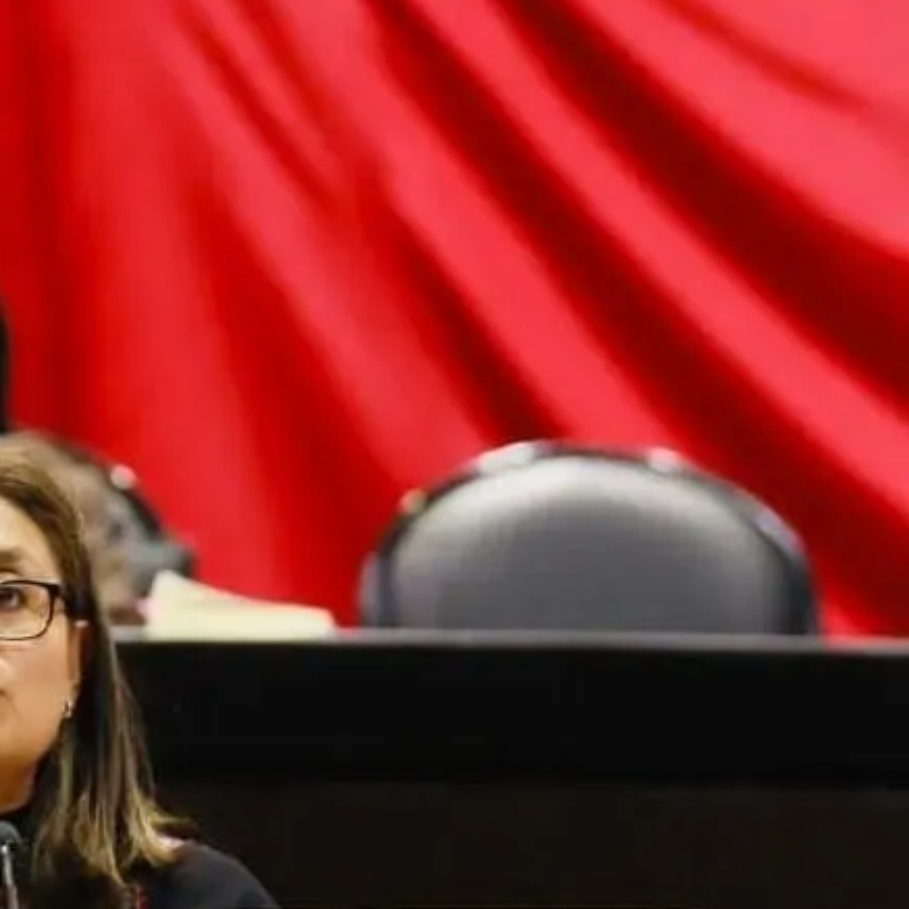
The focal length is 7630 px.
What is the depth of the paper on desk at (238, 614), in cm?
581.8
